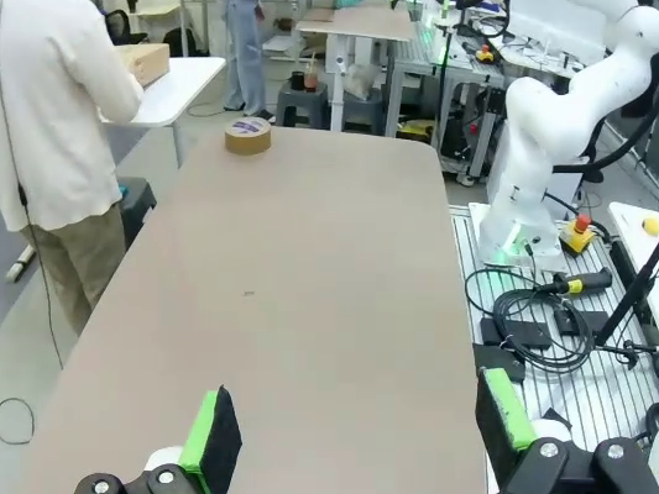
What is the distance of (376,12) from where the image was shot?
8.105 feet

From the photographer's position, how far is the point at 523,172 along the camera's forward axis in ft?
3.028

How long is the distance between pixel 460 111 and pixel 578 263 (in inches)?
70.14

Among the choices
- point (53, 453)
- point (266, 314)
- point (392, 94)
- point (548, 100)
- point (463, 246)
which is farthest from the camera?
point (392, 94)

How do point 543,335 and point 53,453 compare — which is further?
point 543,335

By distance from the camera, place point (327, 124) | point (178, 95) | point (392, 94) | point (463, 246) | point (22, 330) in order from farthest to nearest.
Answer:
1. point (327, 124)
2. point (392, 94)
3. point (22, 330)
4. point (178, 95)
5. point (463, 246)

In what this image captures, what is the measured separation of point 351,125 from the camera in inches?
111.45

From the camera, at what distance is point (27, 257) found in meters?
1.911

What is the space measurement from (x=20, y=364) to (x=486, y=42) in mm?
3017

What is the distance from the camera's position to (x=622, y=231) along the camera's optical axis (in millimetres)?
1051

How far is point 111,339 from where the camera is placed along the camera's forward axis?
0.616 meters

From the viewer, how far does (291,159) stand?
101.9 cm

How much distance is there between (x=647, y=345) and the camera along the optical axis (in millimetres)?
837

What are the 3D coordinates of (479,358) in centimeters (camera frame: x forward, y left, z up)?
(80.3, -28.5, -21.1)

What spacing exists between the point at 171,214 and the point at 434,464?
0.652 metres

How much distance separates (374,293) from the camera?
0.728m

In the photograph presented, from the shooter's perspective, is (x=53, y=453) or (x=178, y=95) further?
(x=178, y=95)

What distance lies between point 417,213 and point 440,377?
0.385 m

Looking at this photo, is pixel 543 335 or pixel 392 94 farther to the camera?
pixel 392 94

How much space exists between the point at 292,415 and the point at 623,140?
428.3 centimetres

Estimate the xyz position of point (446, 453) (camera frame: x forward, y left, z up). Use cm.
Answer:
(52.2, -15.3, -26.5)

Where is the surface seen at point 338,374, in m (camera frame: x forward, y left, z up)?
(0.605, -0.013, -0.177)

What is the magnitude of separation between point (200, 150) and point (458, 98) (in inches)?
77.87
